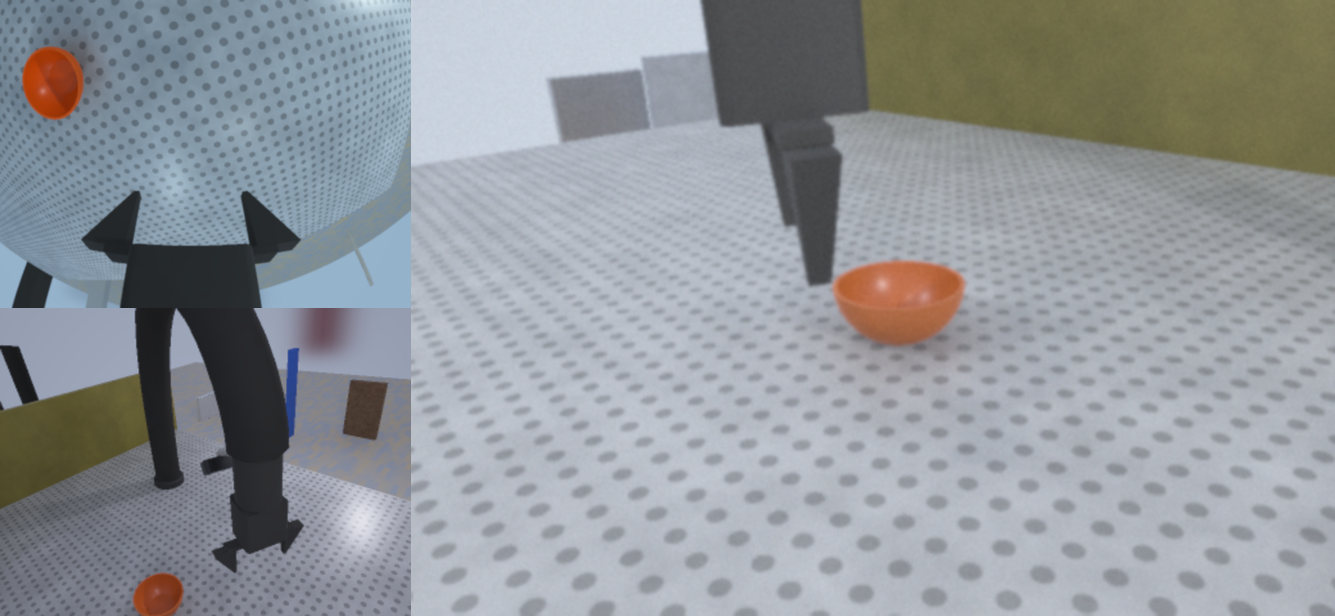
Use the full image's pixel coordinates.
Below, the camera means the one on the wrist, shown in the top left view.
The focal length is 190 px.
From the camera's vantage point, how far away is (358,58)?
0.20 m

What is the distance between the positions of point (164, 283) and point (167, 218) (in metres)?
0.29

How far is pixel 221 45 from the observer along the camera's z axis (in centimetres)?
18.6

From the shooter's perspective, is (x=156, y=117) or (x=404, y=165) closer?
(x=156, y=117)

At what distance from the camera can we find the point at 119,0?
0.468 ft

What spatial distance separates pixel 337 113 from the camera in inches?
9.71

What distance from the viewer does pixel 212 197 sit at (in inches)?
12.66

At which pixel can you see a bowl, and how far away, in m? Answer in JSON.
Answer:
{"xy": [52, 82], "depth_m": 0.177}

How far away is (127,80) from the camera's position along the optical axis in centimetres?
19.7

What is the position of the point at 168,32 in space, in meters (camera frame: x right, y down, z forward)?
(-0.036, -0.127, 0.172)

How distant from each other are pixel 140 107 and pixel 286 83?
7.14 inches

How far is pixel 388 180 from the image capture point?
381 millimetres

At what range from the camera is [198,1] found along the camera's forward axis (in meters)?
0.16

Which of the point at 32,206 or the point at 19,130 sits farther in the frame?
the point at 32,206

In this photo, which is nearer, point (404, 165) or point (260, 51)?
point (260, 51)

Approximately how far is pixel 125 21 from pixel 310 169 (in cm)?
35.0

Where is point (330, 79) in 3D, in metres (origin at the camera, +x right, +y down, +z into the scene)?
(0.172, -0.101, 0.215)

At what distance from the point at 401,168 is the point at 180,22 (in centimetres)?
285.3
